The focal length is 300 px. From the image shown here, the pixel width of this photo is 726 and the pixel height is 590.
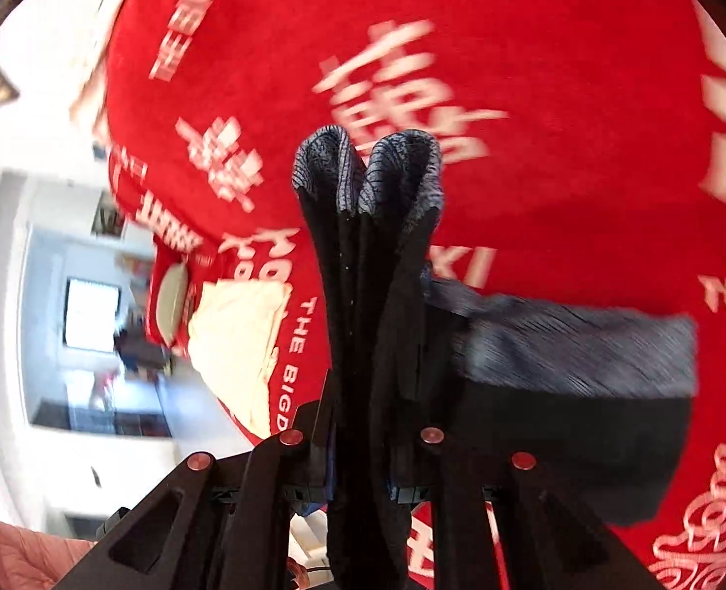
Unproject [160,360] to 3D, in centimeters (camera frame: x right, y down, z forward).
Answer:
(-252.0, 79.9, 310.2)

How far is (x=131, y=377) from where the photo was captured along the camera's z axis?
3.769 metres

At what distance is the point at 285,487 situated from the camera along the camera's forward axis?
6.4 cm

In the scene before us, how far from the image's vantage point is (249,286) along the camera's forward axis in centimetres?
72.0

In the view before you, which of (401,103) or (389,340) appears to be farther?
(401,103)

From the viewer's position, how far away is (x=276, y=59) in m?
0.240

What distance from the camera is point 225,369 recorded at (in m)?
0.734

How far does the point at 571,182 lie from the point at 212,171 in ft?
1.824

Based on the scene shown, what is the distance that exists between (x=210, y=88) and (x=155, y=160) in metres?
0.355

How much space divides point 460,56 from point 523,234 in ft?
0.677

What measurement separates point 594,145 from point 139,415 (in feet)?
17.097

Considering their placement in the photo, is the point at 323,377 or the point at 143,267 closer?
the point at 323,377

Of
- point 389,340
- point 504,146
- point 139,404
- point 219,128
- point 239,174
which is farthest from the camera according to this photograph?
point 139,404

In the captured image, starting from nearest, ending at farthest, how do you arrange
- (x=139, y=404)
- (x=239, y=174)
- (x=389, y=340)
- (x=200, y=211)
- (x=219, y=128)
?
(x=389, y=340) < (x=219, y=128) < (x=239, y=174) < (x=200, y=211) < (x=139, y=404)

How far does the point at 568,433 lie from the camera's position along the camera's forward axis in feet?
0.584

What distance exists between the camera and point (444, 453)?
7.0 centimetres

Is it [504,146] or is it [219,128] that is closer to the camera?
[504,146]

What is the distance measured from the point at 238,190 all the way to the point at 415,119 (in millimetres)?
388

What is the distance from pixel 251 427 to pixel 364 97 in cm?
63.5

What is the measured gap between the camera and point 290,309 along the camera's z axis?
57.9cm

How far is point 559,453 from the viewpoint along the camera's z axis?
176 mm

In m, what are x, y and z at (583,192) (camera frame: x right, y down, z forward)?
(0.193, -0.091, 0.203)

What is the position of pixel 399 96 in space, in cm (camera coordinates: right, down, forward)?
(3.1, -16.7, 21.5)
